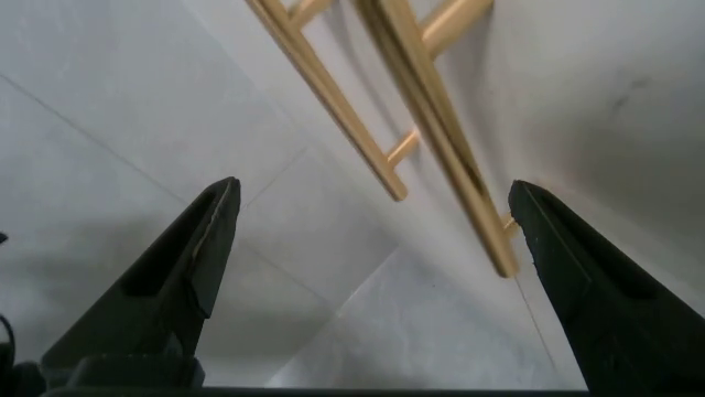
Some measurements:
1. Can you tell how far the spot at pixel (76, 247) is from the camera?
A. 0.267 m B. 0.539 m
B
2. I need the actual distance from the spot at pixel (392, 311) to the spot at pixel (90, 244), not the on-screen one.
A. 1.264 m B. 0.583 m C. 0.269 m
B
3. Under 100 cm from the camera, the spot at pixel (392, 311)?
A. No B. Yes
B
